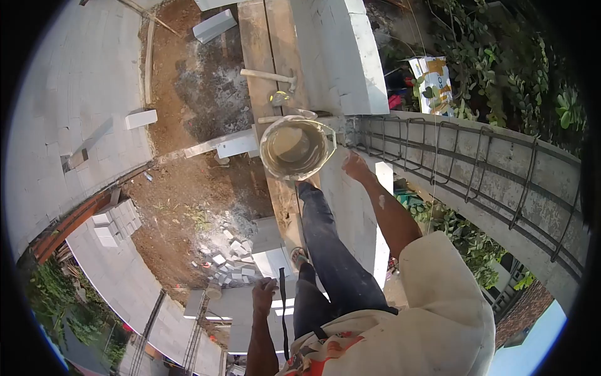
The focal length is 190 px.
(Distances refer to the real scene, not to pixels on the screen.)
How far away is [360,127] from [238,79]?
2109 millimetres

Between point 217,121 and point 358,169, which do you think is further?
point 217,121

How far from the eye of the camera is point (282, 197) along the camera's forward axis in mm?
1088

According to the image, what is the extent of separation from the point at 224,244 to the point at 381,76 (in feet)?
10.862

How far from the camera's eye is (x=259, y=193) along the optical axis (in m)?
2.853

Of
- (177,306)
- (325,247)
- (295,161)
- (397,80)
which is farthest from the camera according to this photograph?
(177,306)

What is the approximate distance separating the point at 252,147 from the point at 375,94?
2.483 feet

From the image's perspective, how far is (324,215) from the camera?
2.256 ft

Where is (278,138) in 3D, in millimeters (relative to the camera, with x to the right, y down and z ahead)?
(-117, -244, 952)

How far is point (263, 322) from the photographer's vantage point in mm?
463

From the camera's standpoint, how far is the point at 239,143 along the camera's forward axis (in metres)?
1.108

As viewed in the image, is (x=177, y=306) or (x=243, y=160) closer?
(x=243, y=160)

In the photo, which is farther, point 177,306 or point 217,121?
point 177,306

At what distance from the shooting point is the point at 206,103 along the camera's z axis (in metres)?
2.302

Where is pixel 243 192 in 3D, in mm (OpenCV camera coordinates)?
(-872, 80, 2801)

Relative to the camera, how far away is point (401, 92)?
222.2cm

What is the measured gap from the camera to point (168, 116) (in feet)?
7.368

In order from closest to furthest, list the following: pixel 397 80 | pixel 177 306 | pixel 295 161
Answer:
pixel 295 161 → pixel 397 80 → pixel 177 306

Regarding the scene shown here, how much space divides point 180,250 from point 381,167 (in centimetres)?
379.5

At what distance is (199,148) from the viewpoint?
69.36 inches

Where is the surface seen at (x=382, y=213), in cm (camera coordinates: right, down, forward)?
(19.1, 6.2, 42.7)

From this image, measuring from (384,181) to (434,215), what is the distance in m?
1.513

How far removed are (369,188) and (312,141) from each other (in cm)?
53.2
